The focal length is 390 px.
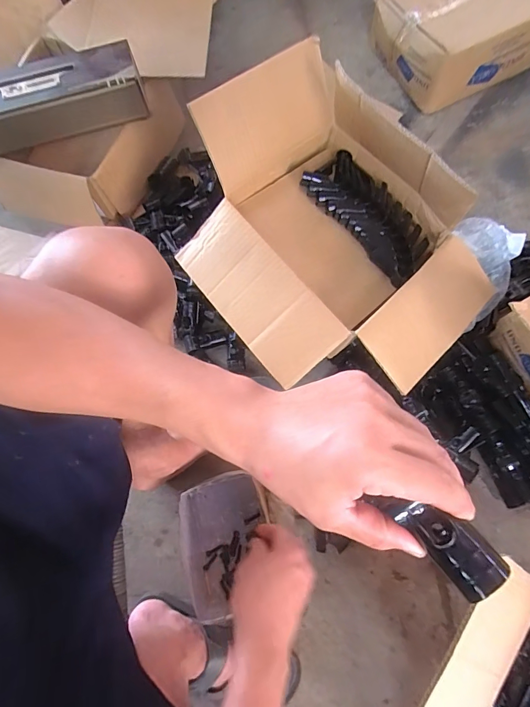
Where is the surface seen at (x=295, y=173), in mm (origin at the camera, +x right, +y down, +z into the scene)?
(59, -347, 752)

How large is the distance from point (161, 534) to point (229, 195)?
1.994 feet

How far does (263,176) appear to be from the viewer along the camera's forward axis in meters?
0.700

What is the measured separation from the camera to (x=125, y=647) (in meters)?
0.418

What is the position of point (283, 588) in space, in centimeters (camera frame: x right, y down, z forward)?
(1.8, 22.8, 37.9)

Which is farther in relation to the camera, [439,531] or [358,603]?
[358,603]

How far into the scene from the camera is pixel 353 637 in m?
0.637

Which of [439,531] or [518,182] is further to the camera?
[518,182]

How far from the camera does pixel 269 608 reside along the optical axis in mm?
365

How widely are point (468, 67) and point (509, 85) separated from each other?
0.180m

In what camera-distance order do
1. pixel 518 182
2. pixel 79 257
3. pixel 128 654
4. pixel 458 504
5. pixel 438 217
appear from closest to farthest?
1. pixel 458 504
2. pixel 79 257
3. pixel 128 654
4. pixel 438 217
5. pixel 518 182

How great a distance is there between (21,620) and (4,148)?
847 mm

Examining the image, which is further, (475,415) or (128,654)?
(475,415)

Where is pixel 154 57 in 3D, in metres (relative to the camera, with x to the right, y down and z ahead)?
(-0.250, -0.667, 0.882)

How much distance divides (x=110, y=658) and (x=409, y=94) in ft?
3.927

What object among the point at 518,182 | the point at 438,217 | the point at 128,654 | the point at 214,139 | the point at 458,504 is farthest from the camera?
the point at 518,182

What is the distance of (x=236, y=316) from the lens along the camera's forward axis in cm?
64.4

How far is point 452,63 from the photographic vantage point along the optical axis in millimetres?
855

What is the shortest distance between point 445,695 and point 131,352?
1.760 feet

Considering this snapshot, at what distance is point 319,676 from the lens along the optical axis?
62.7 cm

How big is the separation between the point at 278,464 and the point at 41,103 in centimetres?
86.0

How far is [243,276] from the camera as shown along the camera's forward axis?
63.6cm

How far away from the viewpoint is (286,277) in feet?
2.012
